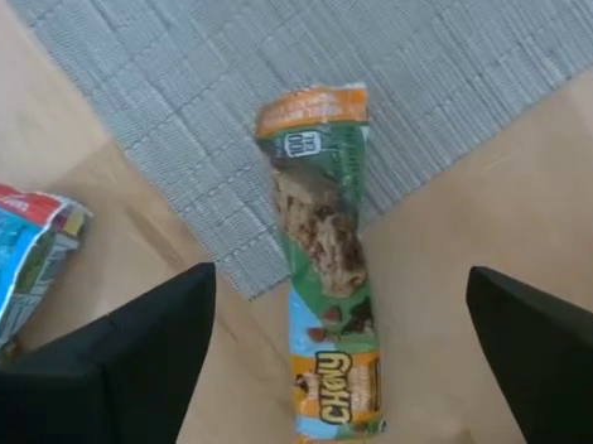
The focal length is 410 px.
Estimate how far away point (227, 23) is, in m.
0.14
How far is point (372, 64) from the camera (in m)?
0.14
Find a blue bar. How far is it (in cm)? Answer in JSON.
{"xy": [8, 274], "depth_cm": 13.4}
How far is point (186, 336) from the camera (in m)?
0.08
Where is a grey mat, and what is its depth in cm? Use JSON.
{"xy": [411, 92], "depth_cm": 13.6}
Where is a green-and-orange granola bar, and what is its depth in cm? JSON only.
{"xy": [322, 242], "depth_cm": 12.3}
